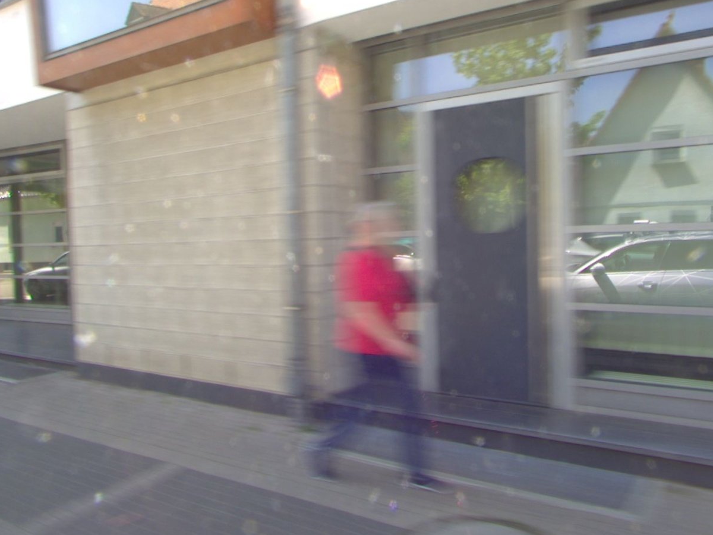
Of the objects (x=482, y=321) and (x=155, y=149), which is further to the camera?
(x=155, y=149)

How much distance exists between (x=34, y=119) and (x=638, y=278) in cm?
765

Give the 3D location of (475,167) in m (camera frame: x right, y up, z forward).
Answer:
(0.97, 0.77, 4.66)

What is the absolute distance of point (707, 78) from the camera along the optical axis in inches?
147

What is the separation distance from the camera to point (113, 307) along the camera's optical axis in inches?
241

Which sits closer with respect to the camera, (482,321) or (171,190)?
(482,321)

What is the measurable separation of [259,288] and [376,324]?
1972 mm

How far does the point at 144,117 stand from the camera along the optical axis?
224 inches

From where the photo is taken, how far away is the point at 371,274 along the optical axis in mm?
3305

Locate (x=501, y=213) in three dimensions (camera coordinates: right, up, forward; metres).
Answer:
(1.16, 0.41, 4.60)

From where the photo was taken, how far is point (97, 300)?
6281 millimetres

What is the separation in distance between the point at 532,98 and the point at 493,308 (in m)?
1.50

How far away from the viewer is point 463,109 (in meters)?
4.44

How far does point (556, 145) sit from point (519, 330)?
1.31 metres

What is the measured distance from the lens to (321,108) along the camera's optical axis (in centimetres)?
459

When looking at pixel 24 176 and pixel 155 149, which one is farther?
pixel 24 176

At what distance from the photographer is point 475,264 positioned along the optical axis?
448 centimetres

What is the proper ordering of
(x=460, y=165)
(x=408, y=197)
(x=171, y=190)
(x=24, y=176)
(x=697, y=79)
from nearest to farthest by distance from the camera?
(x=697, y=79) < (x=460, y=165) < (x=408, y=197) < (x=171, y=190) < (x=24, y=176)

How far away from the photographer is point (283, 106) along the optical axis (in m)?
4.66

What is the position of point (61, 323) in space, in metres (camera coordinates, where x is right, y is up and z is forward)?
(-4.71, -0.86, 9.55)

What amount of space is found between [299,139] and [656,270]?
9.02 ft

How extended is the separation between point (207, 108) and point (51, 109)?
332cm

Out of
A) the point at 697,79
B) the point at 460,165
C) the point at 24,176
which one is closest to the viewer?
the point at 697,79
